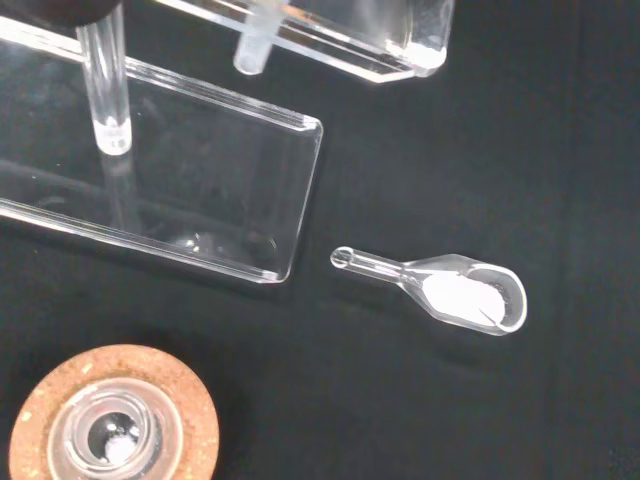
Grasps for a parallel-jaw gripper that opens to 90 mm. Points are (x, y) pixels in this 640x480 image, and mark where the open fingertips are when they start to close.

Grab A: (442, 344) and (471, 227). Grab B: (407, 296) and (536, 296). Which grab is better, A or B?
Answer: A

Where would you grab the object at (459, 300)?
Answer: [[451, 323], [468, 247]]

